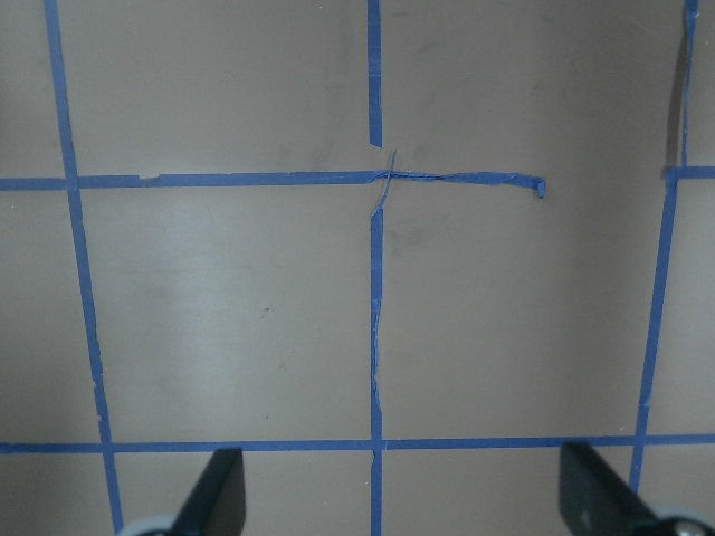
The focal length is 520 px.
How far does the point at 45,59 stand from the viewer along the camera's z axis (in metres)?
0.393

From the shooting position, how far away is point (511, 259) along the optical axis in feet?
1.409

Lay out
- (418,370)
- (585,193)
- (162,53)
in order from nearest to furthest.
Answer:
(162,53) → (585,193) → (418,370)

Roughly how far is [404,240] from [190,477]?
293mm

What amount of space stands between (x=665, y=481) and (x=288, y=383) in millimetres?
360

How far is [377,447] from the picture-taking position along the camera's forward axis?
47.0 centimetres

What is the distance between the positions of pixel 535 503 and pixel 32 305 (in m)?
0.482

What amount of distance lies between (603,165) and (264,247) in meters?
0.280

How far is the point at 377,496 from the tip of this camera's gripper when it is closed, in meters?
0.356

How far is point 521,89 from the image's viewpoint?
0.398 m

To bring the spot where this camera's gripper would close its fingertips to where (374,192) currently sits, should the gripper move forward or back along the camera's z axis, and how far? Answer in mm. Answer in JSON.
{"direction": "forward", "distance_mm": 256}

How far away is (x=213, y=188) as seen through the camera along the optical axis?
41.6cm

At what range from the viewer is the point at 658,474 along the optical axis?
47.7 cm

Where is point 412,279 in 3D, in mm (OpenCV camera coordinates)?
(45, 8, 434)

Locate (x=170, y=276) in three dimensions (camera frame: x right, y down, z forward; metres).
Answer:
(-0.157, 0.005, 0.433)

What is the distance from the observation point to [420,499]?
1.583ft

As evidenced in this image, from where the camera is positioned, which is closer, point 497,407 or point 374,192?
point 374,192

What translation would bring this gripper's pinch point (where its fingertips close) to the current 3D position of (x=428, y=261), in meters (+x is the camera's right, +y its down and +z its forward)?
(0.045, -0.064, 0.270)

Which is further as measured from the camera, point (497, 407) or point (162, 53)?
point (497, 407)

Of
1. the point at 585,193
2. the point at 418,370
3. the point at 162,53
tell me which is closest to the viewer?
the point at 162,53

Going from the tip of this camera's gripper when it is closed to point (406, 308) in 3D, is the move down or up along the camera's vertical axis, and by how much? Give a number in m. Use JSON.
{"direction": "up", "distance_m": 0.025}

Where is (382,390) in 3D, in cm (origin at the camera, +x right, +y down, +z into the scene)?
(2.1, 10.6, 45.7)

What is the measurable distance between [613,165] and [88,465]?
1.721 ft

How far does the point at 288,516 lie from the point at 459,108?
39.4 cm

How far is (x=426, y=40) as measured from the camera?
390 millimetres

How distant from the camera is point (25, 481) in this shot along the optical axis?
478 millimetres
